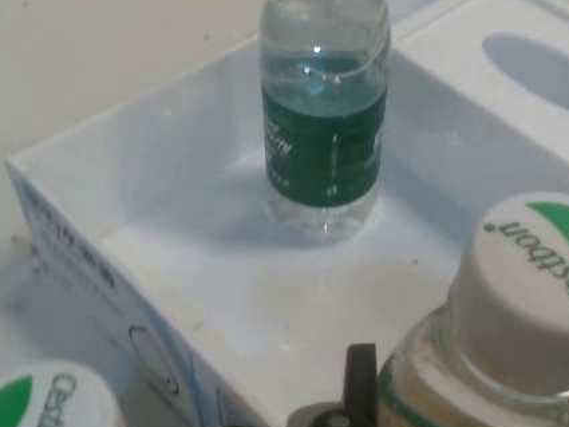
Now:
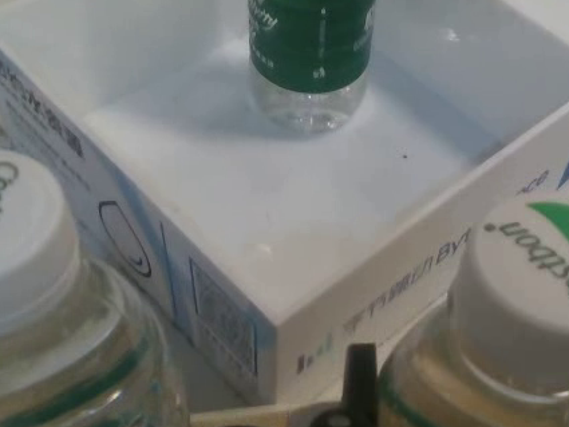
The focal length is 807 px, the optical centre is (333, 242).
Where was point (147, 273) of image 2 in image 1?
[175, 391]
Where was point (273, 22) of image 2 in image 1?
[288, 147]
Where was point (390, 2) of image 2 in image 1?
[396, 114]
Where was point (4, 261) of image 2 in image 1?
out of view
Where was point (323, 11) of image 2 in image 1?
[334, 138]
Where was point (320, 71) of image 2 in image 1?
[333, 188]
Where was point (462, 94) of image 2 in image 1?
[468, 198]
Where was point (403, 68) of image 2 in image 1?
[411, 173]
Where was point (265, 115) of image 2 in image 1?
[282, 226]
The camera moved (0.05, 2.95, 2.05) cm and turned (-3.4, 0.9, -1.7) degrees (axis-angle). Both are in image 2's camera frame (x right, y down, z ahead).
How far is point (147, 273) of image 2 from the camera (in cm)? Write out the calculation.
Same point in image 1: (175, 391)
Lens distortion: small
With the camera's turn undone = (175, 391) rotated by (3.4, -0.9, 1.7) degrees = (160, 337)
Shift in y = 337 - 273 = 64 px
Pixels from centre = 337 - 242 = 95 px
Depth = (focal length * move down - pixels from centre * move ahead) / shift = (807 * 2.95 - 95 * 2.05) / 64 = (2380.65 - 194.75) / 64 = 2185.9 / 64 = 34.2 cm
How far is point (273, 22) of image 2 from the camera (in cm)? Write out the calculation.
Same point in image 1: (288, 147)
Lens distortion: small
With the camera's turn undone = (288, 147) rotated by (3.4, -0.9, 1.7) degrees = (278, 96)
Shift in y = 96 - 22 = 74 px
Pixels from centre = 96 - 242 = -146 px
Depth = (focal length * move down - pixels from centre * move ahead) / shift = (807 * 2.95 - (-146) * 2.05) / 74 = (2380.65 - (-299.3)) / 74 = 2679.95 / 74 = 36.2 cm
